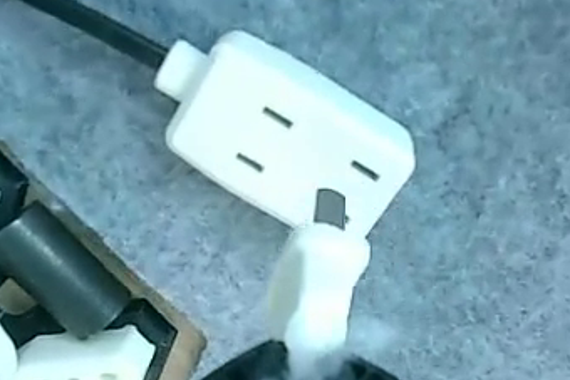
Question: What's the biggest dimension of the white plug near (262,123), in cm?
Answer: Approximately 5.7 cm.

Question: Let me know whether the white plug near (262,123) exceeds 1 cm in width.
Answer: Yes.

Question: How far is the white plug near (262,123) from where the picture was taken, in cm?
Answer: I'd estimate 15.8 cm.

